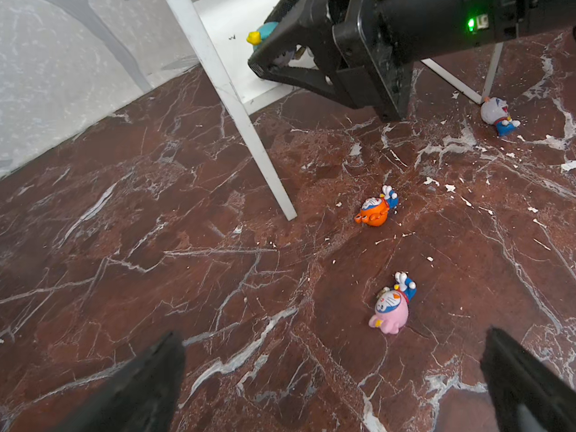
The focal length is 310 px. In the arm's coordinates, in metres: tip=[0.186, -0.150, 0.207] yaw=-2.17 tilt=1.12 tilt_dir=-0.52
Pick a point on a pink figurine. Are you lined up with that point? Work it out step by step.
Pink figurine: at (391, 308)
Where the gripper would land if lowered straight down: (371, 395)
Offset right in the picture ≈ 0.024 m
Offset up in the picture ≈ 0.056 m
Picture right, in the arm's axes = (cos(yaw), sin(yaw)) = (cos(-2.17), sin(-2.17)) = (-0.564, -0.826)
Picture up, in the arm's axes = (-sin(yaw), cos(yaw)) = (0.826, -0.564)
Move = offset right × picture right + offset up × picture up = 0.024 × (-0.564, -0.826) + 0.056 × (0.826, -0.564) = (0.033, -0.051) m
Goal = tip + move = (0.186, -0.150) + (0.033, -0.051) = (0.219, -0.201) m
Distance to move = √(0.033² + (-0.051)²) = 0.061 m
Lined up (within 0.02 m)? 0.061 ≥ 0.02, so no
